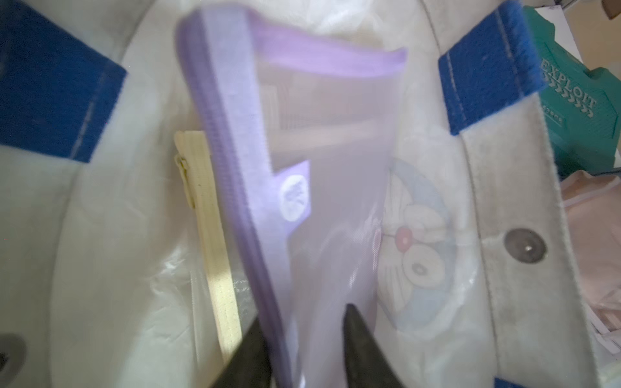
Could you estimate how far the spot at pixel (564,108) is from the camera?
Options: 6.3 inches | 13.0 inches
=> 13.0 inches
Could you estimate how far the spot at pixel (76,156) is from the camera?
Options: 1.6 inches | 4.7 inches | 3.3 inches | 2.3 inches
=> 3.3 inches
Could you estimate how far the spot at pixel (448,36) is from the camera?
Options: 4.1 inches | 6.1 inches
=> 4.1 inches
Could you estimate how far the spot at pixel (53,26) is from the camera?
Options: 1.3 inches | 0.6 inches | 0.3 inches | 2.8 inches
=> 2.8 inches
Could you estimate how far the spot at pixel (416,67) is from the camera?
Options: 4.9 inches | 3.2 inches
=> 4.9 inches
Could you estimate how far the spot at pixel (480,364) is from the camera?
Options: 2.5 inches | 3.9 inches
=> 3.9 inches
